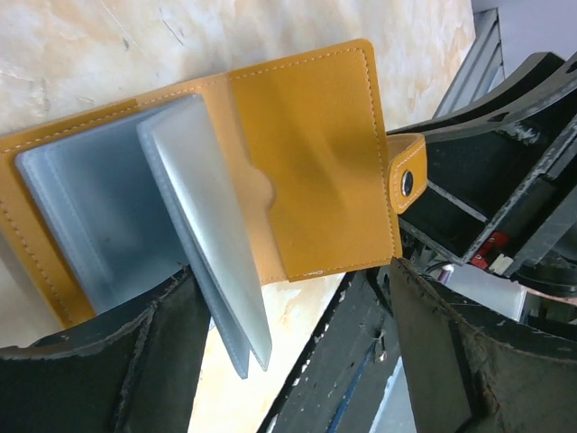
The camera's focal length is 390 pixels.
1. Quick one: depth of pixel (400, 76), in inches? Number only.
12.1
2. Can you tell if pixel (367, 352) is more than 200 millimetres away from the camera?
yes
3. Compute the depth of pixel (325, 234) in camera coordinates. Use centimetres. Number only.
18.1
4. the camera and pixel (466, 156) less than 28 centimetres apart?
yes
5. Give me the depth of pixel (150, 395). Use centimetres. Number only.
8.8
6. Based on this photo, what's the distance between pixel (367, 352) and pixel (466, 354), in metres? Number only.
0.229
